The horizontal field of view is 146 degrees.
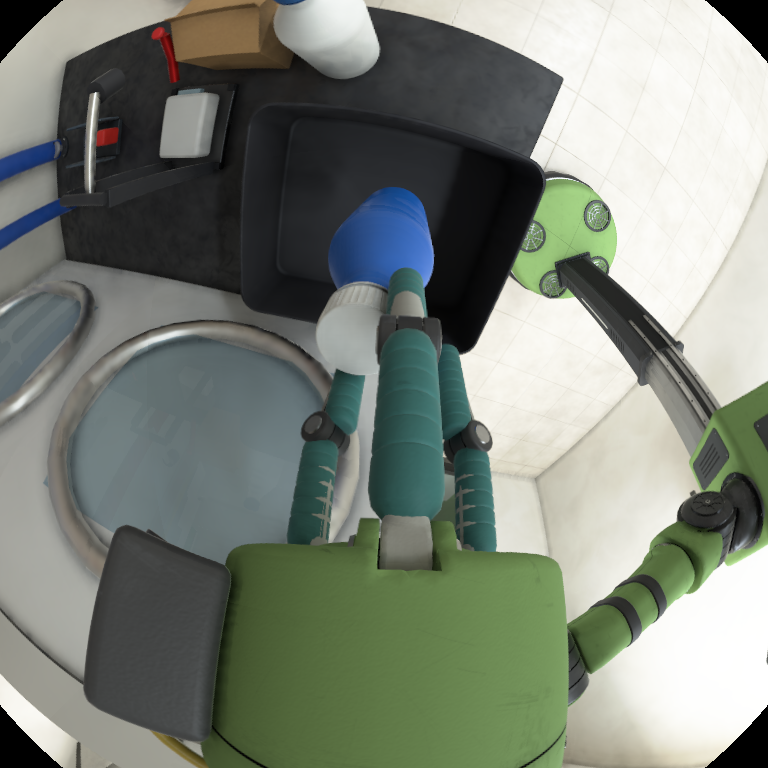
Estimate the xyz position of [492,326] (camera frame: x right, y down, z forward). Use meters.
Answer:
(0.587, -0.311, 1.541)

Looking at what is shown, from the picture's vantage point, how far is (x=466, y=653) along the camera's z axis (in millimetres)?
26

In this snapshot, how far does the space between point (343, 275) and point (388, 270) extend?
2.3 centimetres

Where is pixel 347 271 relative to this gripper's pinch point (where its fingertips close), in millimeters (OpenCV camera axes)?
(-26, -38, 10)

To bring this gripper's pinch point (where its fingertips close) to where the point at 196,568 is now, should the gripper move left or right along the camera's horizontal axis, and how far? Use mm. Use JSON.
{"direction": "left", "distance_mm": 37}

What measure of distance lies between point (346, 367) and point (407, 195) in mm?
197

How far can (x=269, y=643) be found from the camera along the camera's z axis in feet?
0.094

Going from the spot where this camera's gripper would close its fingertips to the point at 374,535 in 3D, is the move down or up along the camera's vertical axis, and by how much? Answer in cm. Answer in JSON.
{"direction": "down", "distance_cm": 4.0}

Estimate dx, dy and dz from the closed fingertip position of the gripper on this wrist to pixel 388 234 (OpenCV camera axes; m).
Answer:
(-0.005, -0.063, 0.016)

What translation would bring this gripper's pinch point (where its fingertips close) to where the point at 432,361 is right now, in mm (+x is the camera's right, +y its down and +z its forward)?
(3, 11, -63)

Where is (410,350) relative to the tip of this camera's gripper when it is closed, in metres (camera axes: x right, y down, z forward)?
(-0.002, 0.009, -0.064)

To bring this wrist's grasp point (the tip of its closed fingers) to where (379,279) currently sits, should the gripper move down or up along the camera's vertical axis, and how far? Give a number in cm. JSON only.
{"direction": "up", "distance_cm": 3.0}

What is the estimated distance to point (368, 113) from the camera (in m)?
0.234

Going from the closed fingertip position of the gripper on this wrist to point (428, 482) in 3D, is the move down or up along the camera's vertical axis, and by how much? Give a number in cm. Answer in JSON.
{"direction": "down", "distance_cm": 3.2}

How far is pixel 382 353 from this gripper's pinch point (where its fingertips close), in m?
0.060

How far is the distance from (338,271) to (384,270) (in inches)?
1.14

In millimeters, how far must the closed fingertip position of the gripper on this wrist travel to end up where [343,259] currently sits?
59

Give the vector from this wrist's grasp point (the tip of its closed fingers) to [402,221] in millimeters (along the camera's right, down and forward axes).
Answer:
(3, -76, 24)

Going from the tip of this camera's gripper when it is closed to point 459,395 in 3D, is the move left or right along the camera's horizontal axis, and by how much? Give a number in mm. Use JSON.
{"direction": "right", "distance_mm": 23}

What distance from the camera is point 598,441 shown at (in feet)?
6.332
